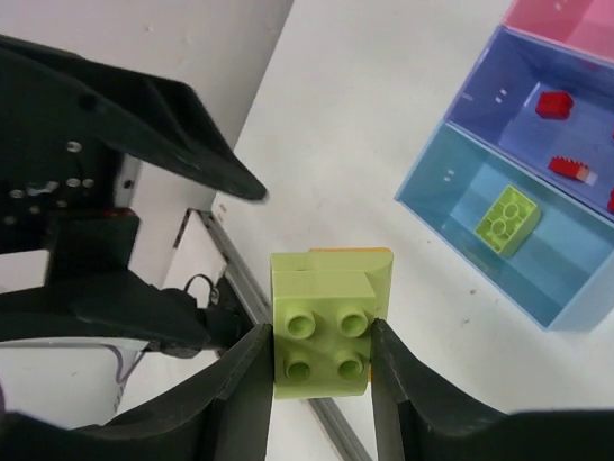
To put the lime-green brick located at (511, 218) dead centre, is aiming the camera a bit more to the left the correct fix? No.
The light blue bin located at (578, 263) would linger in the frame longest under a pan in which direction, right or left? Right.
